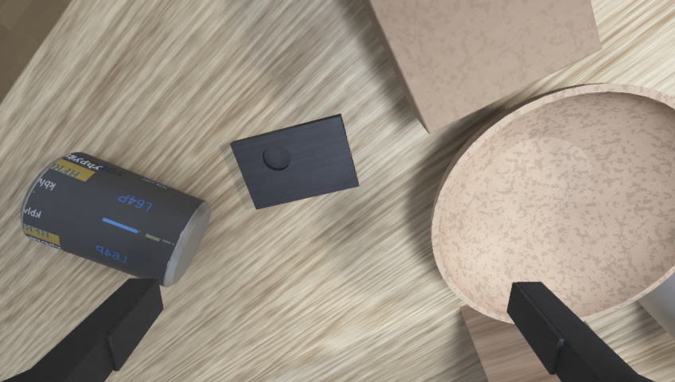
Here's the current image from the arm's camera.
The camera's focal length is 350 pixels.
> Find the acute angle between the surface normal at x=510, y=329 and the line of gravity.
Around 90 degrees
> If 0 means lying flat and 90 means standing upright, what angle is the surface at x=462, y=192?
Around 37 degrees
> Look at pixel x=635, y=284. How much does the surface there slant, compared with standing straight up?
Around 9 degrees
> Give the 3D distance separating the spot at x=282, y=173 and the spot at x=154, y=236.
Around 0.105 m
